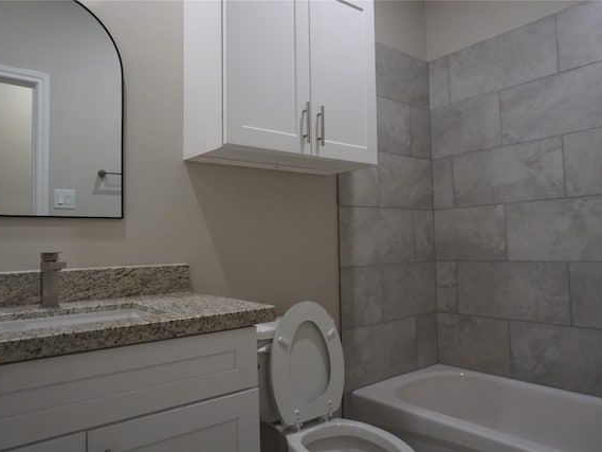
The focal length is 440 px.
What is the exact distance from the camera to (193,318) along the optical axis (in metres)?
1.09

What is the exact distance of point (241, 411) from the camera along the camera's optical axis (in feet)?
3.89

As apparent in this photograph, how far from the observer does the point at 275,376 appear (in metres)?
1.57

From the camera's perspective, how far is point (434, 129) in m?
2.74

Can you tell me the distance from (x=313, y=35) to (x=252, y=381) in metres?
1.29

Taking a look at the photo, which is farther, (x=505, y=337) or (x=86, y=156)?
(x=505, y=337)

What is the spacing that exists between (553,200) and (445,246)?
639 millimetres

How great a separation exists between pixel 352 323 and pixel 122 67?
1.57 meters

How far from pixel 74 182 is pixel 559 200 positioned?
7.06 feet

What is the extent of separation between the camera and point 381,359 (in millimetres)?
2374

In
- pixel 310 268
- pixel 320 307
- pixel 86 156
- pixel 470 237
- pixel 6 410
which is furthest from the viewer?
pixel 470 237

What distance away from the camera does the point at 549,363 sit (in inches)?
86.7

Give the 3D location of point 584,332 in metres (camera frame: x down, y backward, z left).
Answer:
(0.50, -2.09, -1.32)

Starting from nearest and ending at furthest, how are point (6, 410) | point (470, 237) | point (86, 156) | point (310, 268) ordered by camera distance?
point (6, 410)
point (86, 156)
point (310, 268)
point (470, 237)

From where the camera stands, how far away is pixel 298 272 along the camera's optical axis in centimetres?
208

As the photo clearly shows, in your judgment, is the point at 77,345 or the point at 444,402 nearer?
the point at 77,345

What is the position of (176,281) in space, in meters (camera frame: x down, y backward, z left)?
(0.21, -1.65, 0.47)

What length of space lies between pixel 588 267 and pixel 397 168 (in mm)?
1048

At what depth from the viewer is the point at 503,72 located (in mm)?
2431

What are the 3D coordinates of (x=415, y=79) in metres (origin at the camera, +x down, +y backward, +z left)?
(-0.89, -2.69, -0.69)

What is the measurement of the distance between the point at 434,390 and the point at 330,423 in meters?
0.95

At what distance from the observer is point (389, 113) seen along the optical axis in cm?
252

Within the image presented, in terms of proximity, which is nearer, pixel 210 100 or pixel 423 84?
pixel 210 100
